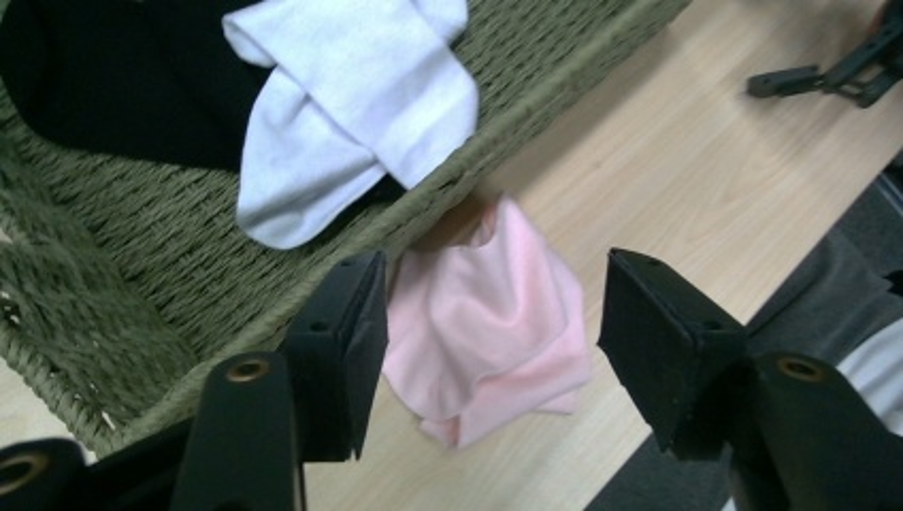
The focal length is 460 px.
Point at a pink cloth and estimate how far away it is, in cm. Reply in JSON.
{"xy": [490, 320], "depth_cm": 25.2}
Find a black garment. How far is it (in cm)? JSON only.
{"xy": [118, 75], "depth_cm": 24.0}
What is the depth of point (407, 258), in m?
0.27
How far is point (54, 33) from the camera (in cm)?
23.4
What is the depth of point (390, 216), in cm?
15.7
